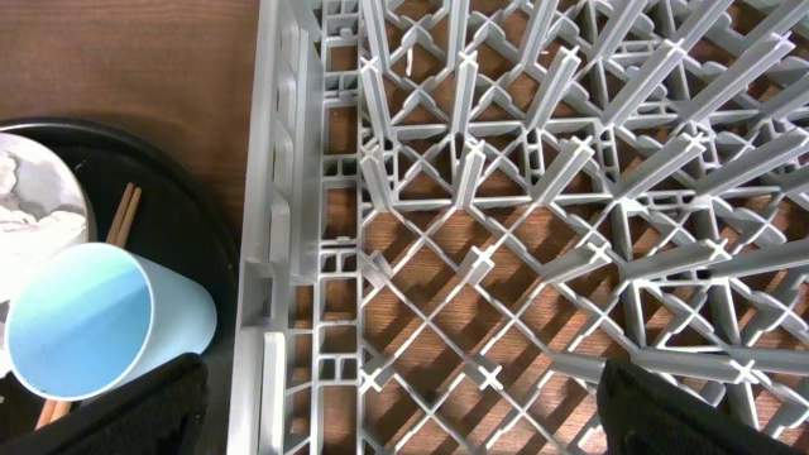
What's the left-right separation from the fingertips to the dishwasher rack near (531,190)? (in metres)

right: 0.086 m

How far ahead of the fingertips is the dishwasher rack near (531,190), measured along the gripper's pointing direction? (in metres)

0.187 m

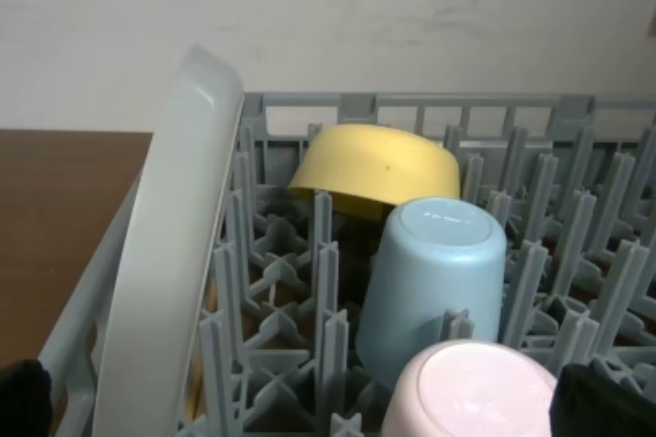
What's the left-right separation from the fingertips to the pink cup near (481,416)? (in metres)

right: 0.056 m

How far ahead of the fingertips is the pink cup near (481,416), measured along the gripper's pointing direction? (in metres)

0.047 m

